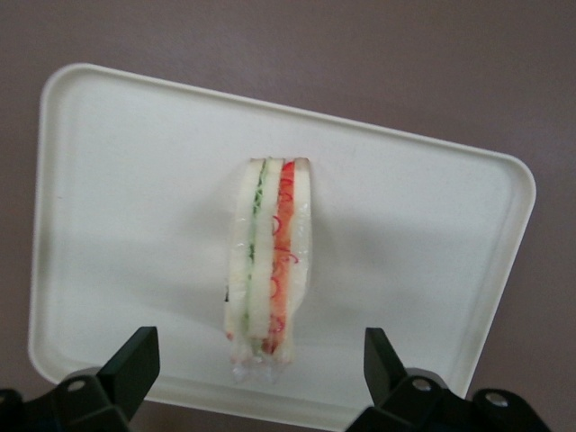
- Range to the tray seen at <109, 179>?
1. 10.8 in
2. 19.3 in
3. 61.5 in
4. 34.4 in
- 1.
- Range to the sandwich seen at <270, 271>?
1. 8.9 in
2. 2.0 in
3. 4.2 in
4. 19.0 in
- 1.
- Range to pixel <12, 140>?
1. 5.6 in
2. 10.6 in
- 2.
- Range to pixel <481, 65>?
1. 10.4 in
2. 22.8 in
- 1.
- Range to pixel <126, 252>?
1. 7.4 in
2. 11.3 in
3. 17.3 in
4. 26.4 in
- 2.
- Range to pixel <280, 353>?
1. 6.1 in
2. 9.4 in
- 2.
